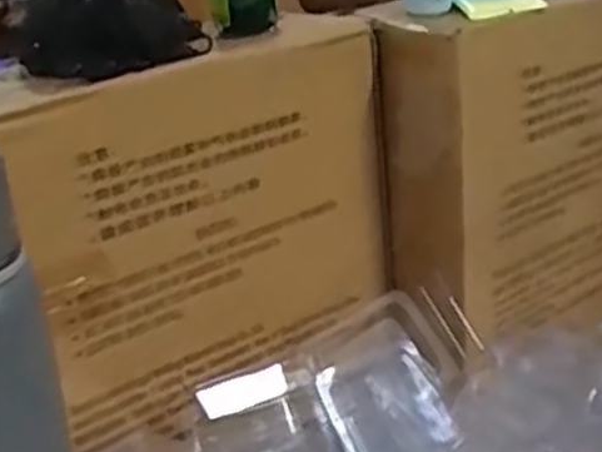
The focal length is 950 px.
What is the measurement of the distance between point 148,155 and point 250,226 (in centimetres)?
9.5

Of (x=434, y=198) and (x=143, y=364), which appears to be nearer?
(x=143, y=364)

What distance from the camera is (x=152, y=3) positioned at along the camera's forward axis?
55.9 cm

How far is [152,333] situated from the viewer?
0.586m

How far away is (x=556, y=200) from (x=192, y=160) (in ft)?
0.948

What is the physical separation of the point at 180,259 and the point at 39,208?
0.101 metres

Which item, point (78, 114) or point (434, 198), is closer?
point (78, 114)

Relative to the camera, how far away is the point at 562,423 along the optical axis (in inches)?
23.36

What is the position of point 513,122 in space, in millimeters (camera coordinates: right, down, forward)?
(148, -72, 653)

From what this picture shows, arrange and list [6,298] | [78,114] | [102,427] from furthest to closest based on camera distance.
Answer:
[102,427]
[78,114]
[6,298]

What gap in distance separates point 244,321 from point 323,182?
0.349 feet

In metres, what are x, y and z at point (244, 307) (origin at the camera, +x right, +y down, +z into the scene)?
(-0.037, 0.053, 0.627)

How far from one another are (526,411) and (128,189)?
0.285 m

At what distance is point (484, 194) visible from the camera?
2.129ft

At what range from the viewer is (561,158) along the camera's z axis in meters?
0.696

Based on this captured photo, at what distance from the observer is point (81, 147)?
52.4cm

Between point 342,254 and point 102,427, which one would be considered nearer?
point 102,427

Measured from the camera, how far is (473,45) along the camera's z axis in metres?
0.605

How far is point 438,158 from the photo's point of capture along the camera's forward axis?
2.051ft

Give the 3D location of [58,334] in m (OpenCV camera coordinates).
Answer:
(-0.137, 0.061, 0.541)

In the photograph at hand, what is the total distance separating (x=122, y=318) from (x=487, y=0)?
0.332 metres

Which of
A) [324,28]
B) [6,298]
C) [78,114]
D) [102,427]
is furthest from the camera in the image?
[324,28]

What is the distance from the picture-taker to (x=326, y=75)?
61.4 centimetres
